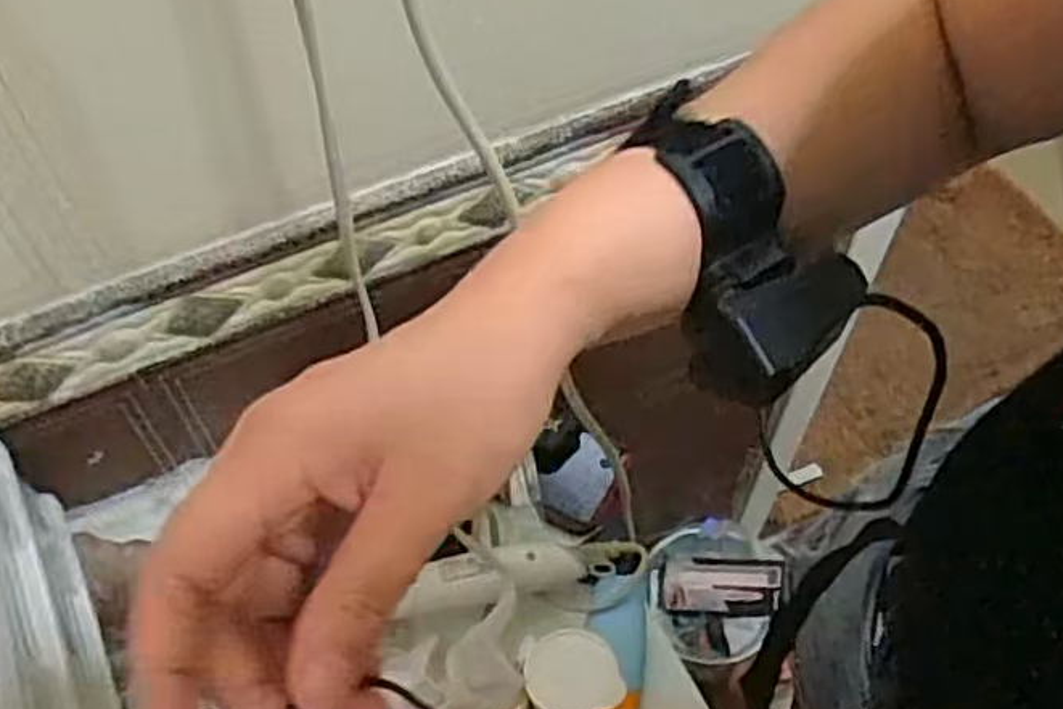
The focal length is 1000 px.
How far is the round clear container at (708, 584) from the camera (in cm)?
134.0
